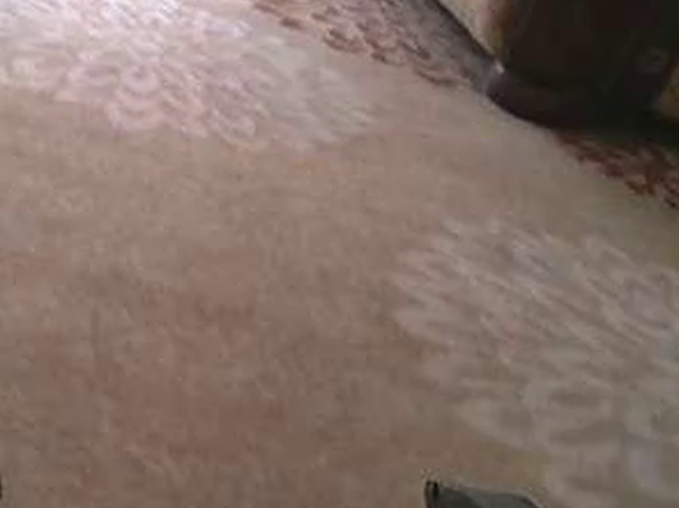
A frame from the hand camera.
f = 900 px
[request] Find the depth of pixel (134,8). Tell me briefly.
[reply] About 0.970 metres from the camera.
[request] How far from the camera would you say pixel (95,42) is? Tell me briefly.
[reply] 0.818 metres or so.
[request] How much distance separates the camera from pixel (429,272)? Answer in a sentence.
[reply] It's about 0.613 metres away.
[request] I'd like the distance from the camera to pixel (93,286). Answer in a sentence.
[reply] Its depth is about 0.453 metres.
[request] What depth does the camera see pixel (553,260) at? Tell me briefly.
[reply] About 0.714 metres from the camera.
